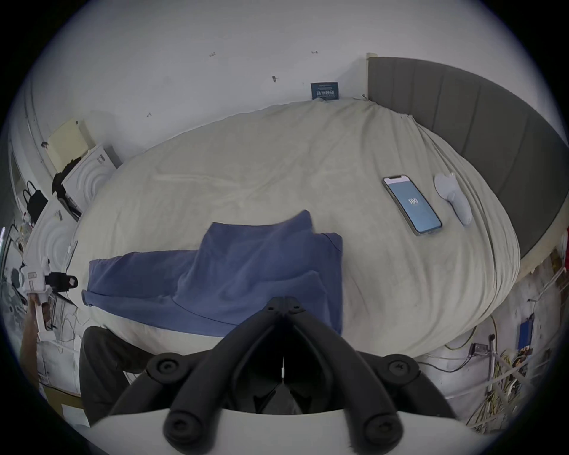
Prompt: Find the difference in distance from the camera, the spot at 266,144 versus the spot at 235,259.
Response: 21.6cm

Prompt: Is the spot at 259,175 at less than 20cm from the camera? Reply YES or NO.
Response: NO

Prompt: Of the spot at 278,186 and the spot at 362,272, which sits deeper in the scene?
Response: The spot at 278,186

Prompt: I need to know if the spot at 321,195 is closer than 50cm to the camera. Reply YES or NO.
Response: YES

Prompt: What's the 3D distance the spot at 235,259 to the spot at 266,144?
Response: 36.9cm

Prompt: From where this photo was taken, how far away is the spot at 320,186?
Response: 31.8cm

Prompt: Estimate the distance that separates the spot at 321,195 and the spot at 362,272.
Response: 16.0cm

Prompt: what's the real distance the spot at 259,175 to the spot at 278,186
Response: 6.7cm

